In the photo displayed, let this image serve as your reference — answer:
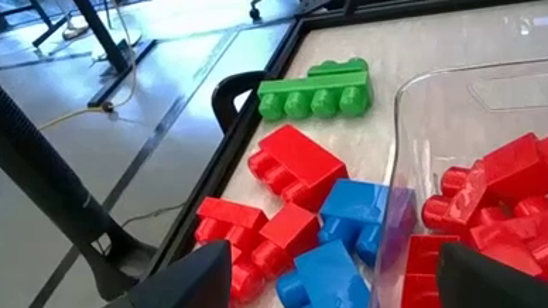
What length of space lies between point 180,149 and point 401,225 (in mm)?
1903

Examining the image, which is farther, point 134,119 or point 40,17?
point 40,17

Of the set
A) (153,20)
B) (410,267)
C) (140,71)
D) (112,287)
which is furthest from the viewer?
(153,20)

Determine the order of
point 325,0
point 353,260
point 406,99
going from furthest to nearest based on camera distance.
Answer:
point 325,0
point 406,99
point 353,260

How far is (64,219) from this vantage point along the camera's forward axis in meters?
1.402

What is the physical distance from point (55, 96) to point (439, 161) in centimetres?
317.6

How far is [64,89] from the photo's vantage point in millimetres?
3165

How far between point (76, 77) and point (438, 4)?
3107 millimetres

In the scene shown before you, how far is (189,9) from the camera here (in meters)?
3.546

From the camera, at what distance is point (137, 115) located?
100.80 inches

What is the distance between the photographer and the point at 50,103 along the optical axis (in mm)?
3063

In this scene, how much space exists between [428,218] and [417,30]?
0.321 m

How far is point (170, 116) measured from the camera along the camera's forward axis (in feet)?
7.973

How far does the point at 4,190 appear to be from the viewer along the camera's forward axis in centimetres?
248.7

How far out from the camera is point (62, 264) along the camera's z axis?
1859 mm

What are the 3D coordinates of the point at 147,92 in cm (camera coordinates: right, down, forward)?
(-74.5, -35.8, 273.5)

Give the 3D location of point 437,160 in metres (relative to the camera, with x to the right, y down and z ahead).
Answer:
(0.143, 0.006, 0.400)

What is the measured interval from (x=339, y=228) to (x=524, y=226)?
0.411ft

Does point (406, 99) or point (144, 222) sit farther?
point (144, 222)

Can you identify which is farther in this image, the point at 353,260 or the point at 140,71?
the point at 140,71

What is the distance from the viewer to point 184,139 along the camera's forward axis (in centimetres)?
221.5

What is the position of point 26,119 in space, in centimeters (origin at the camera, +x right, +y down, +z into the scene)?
(-69.1, -9.5, 128.6)

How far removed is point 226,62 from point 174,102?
403 millimetres
